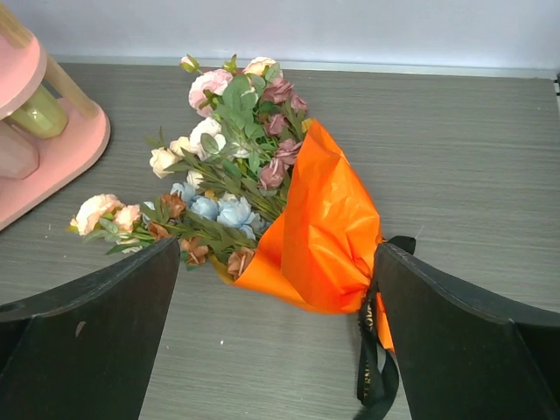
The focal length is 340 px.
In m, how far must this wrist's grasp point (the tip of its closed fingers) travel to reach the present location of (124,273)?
0.065

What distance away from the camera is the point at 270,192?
0.515 meters

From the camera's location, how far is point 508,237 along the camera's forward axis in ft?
1.679

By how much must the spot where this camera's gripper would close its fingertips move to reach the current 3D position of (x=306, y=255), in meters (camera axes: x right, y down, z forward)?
(0.037, 0.044, 0.309)

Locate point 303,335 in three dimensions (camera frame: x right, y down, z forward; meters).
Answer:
(0.031, 0.179, 0.486)

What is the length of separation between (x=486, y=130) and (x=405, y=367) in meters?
0.595

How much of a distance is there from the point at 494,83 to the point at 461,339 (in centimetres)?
69.8

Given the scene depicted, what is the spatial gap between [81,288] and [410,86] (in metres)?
0.667

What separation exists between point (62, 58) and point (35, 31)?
2.54 inches

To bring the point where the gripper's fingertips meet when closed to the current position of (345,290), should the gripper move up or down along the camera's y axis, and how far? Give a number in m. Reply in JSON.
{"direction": "down", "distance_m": 0.093}

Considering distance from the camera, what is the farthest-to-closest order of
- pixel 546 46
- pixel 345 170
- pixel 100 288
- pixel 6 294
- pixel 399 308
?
pixel 546 46 > pixel 6 294 > pixel 345 170 > pixel 399 308 > pixel 100 288

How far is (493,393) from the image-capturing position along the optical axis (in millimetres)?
69

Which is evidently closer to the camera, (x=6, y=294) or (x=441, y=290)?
(x=441, y=290)

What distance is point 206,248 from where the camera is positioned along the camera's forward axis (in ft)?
1.583

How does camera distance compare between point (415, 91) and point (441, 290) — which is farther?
point (415, 91)

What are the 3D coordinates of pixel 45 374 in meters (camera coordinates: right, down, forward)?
(-0.047, 0.033, 0.067)

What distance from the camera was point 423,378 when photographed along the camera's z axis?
0.099 m

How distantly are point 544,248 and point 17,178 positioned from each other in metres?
0.854

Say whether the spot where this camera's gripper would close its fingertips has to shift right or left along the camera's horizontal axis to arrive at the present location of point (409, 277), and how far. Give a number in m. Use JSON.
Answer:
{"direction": "right", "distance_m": 0.044}

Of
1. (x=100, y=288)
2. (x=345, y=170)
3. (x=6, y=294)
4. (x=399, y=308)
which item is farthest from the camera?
(x=6, y=294)

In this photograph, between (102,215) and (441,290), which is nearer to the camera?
(441,290)

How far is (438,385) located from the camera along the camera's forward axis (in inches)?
3.55

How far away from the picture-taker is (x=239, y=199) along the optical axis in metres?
0.508

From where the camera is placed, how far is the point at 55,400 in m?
0.073

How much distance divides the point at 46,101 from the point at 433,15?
657 millimetres

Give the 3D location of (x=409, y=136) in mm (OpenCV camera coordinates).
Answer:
(222, -126, 591)

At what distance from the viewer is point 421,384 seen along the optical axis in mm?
101
